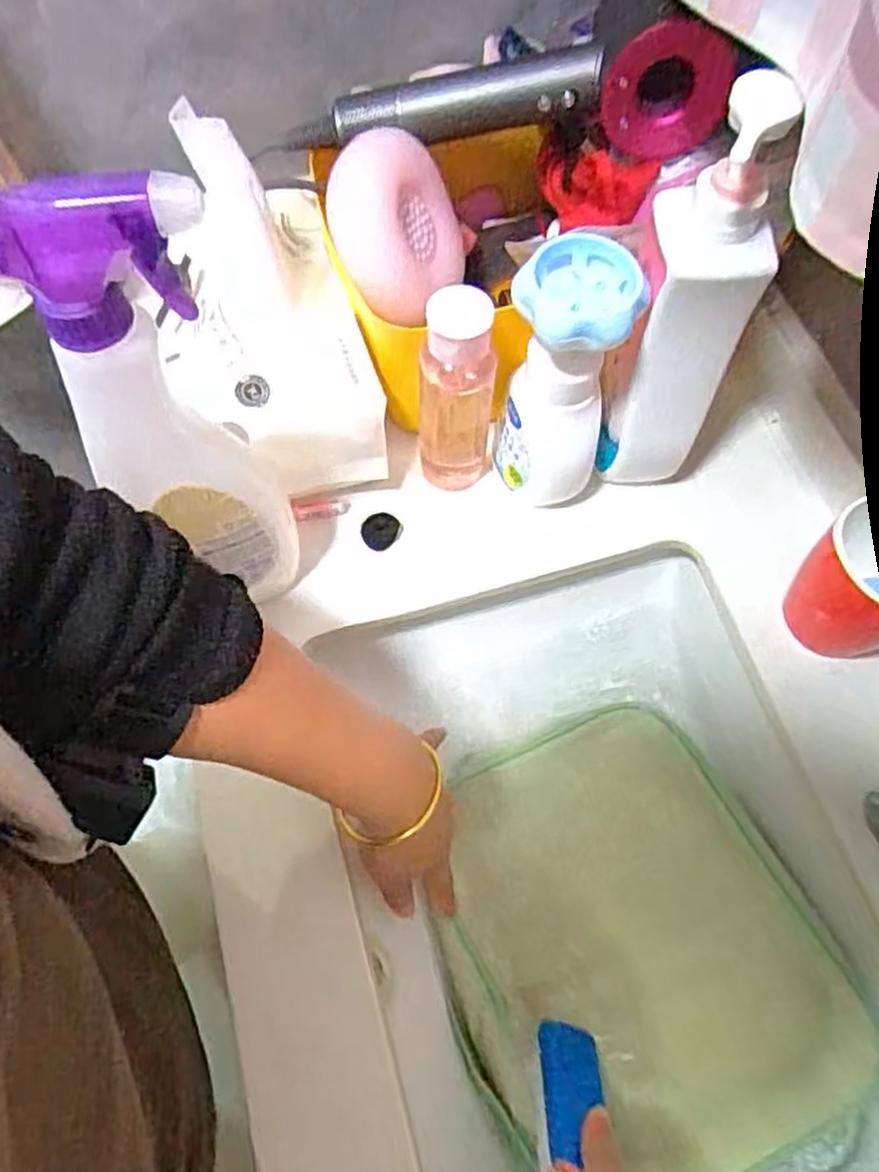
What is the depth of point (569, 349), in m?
0.451
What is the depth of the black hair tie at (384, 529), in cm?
53.9
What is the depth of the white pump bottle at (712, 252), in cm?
44.7
